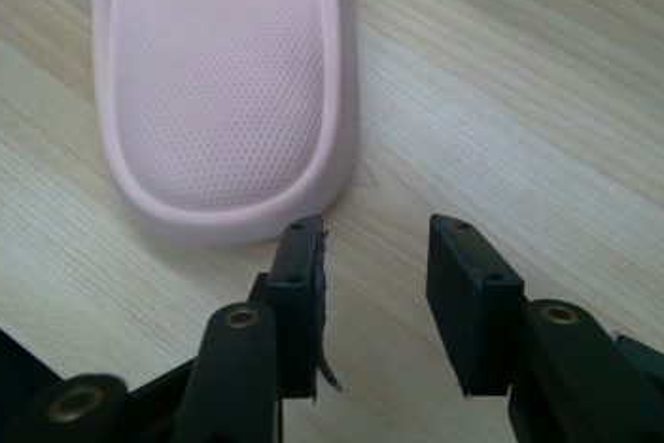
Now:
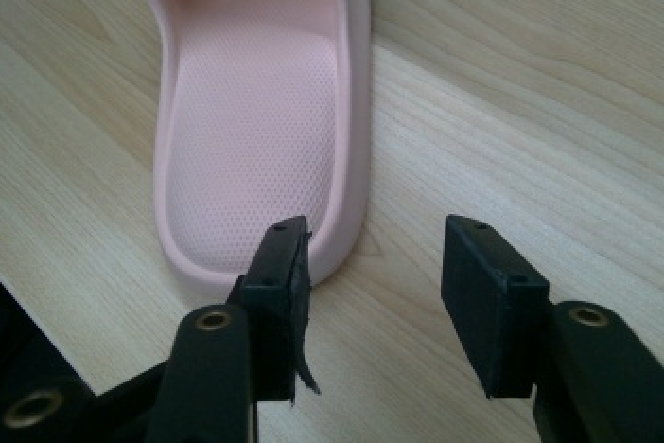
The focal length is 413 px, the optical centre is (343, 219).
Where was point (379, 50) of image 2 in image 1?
out of view
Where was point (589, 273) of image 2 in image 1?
[593, 193]
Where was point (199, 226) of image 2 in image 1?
[165, 157]
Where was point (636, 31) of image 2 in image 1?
out of view
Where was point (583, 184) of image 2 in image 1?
[585, 101]
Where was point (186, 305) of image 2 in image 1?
[153, 257]
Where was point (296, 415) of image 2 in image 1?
hidden
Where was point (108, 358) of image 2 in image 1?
[61, 325]
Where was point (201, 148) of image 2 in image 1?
[156, 61]
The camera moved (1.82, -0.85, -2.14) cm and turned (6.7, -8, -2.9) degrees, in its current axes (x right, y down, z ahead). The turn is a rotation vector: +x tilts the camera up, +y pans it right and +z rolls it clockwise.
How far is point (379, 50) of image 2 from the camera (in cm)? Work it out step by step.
In image 1: out of view, so can't triangulate
Depth by eye ≈ 20.4 cm
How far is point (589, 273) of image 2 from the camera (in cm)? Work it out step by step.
In image 1: (593, 193)
Lens distortion: small
Corrected for the turn = (593, 193) rotated by (-6.7, 8, 2.9) degrees = (680, 257)
Shift in x = 680 - 589 = 91 px
Pixels from centre = 680 - 343 = 337 px
Depth = (focal length · move right - pixels from centre · move ahead) / shift = (413 · 1.82 - 337 · (-2.14)) / 91 = (751.66 - (-721.18)) / 91 = 1472.84 / 91 = 16.2 cm
